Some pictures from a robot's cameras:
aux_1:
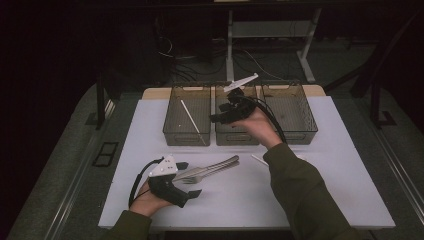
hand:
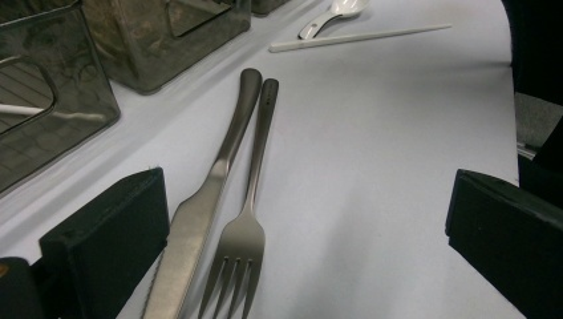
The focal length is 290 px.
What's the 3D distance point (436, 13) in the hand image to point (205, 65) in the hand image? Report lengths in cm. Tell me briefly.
Somewhere around 32.5 centimetres.

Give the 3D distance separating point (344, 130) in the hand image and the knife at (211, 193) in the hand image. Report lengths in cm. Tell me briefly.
I get 10.9 centimetres.

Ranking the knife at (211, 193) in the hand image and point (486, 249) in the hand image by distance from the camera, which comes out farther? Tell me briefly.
The knife at (211, 193) in the hand image, it's more distant.

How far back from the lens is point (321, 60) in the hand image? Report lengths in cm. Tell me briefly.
27.9 centimetres from the camera.

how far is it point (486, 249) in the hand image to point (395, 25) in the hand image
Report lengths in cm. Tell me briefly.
Around 34.5 centimetres.

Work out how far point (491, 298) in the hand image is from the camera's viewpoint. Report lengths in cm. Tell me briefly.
It's roughly 14.5 centimetres from the lens.

